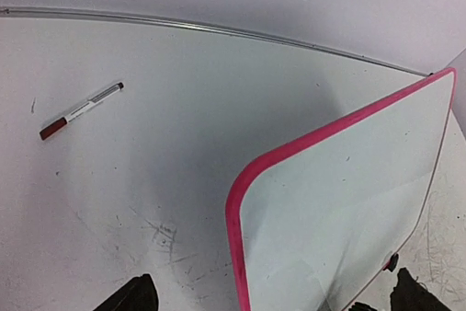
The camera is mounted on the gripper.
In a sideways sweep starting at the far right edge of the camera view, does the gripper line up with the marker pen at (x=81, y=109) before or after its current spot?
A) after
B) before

A

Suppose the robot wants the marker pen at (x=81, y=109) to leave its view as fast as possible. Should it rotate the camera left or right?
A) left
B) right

B

